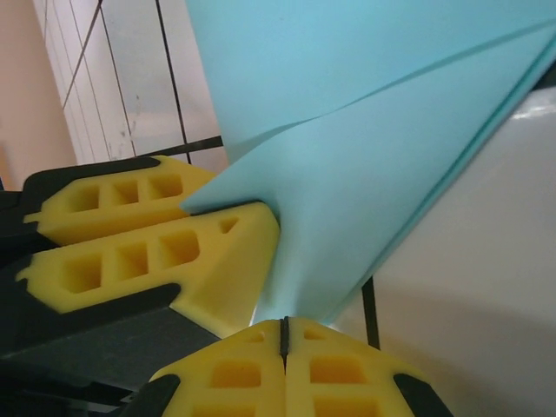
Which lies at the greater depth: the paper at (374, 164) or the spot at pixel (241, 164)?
I think the spot at pixel (241, 164).

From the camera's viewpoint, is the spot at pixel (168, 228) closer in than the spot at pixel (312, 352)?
No

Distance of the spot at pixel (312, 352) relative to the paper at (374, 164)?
I'd say 4.1 cm.

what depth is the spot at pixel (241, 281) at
About 9.4 cm from the camera.

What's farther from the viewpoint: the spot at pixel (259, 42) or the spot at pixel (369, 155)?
The more distant is the spot at pixel (259, 42).

